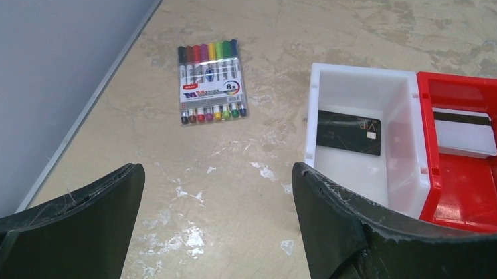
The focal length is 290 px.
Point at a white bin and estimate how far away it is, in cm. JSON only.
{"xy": [366, 92], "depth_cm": 36.7}
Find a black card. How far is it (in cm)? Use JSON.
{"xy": [348, 132], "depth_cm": 38.4}
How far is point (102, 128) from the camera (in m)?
0.432
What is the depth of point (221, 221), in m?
0.352
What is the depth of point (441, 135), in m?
0.352
